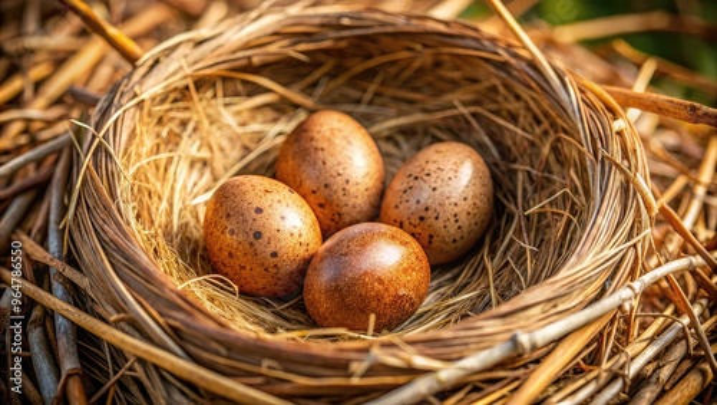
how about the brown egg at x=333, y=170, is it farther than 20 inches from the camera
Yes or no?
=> No.
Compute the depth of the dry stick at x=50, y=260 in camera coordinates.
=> Approx. 25.2 centimetres.
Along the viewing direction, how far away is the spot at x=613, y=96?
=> Approx. 27.8 centimetres.
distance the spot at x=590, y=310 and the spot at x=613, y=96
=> Approx. 7.8 centimetres.
